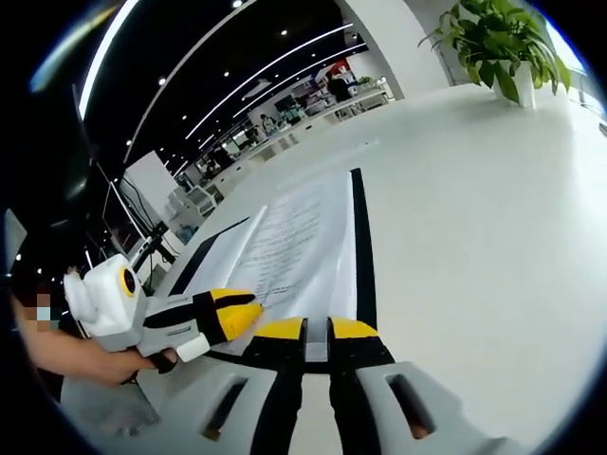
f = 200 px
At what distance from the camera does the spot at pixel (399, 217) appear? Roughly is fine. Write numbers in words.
Twenty centimetres.
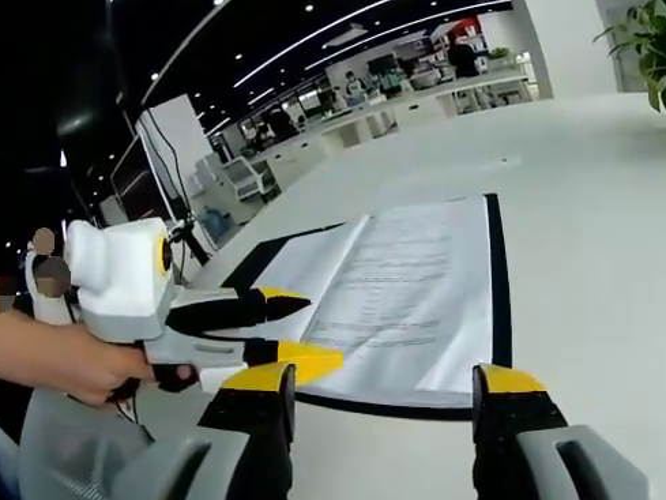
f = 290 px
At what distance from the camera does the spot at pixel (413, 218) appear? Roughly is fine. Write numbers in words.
Thirty-nine centimetres.
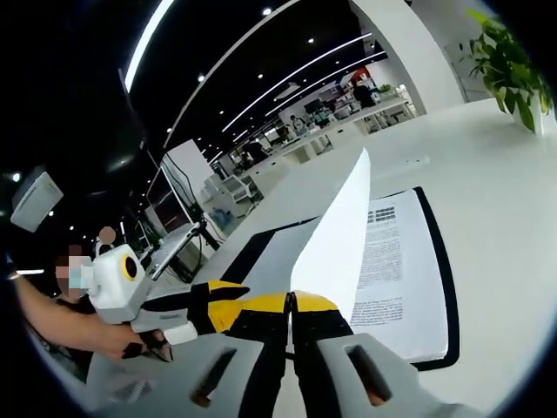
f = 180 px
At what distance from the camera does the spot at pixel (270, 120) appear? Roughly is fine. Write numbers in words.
Five hundred forty-four centimetres.
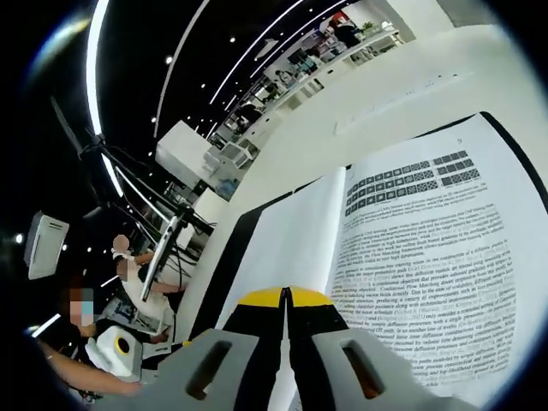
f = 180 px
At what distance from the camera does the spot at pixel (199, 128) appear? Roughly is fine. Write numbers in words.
Four hundred seventy-one centimetres.
